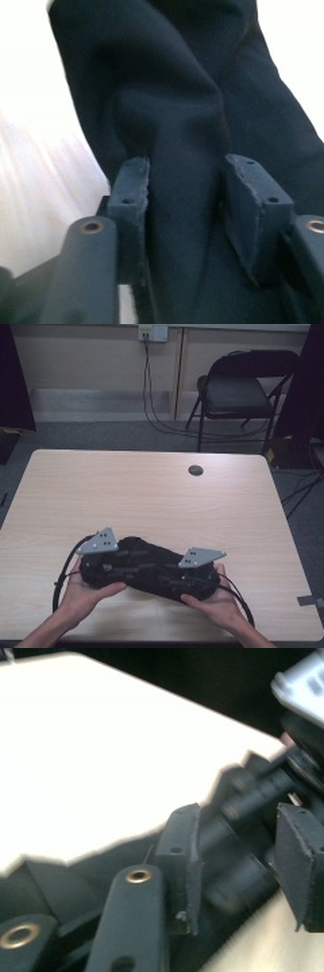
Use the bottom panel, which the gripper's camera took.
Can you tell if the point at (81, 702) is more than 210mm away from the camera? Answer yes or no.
yes

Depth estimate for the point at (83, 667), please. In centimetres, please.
57.5cm

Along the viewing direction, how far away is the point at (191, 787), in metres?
0.353m

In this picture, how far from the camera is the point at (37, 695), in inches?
18.4in

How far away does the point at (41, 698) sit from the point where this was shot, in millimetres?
462mm

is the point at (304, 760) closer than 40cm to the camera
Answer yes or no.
yes

